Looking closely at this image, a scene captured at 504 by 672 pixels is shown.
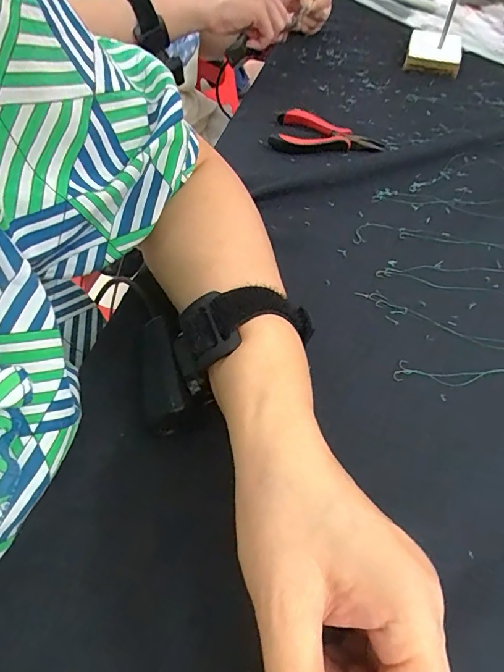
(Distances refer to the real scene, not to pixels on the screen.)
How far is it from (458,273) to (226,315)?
22.8cm

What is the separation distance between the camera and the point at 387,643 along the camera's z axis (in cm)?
14.0

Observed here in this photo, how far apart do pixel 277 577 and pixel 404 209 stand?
0.345 m

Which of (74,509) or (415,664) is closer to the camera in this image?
(415,664)

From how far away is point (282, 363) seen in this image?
0.206 m

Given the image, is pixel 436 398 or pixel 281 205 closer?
pixel 436 398

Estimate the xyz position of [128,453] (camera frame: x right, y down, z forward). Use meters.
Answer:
(-0.073, 0.070, 0.251)

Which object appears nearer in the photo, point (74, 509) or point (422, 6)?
point (74, 509)

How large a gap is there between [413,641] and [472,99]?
0.592m

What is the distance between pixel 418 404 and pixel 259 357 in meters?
0.134

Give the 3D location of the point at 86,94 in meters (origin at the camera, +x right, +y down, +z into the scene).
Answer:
(-0.081, -0.119, 0.208)

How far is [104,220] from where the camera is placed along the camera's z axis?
0.243m

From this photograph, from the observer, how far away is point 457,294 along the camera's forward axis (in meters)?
0.335

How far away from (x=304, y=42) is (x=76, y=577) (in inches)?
27.26

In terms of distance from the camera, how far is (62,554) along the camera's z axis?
0.224 m

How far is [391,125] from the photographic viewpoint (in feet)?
1.578

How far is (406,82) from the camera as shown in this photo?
0.533 meters

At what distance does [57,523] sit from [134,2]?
0.487 metres

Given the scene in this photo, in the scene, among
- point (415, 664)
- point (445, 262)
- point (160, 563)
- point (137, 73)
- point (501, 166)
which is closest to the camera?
point (415, 664)

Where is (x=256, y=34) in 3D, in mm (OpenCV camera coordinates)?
(5, -343, 480)

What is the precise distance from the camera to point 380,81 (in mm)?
539

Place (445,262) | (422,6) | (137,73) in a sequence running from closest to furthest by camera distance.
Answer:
(137,73), (445,262), (422,6)

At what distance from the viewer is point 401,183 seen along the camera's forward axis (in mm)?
406
